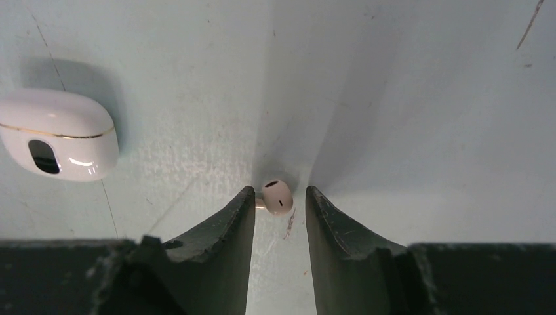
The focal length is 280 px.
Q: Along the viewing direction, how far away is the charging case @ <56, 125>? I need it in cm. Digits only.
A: 12.4
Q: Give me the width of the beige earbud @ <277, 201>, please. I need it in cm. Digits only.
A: 1.7
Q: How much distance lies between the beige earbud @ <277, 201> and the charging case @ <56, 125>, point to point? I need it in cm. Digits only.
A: 10.7
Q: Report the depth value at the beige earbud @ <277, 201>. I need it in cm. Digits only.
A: 14.6
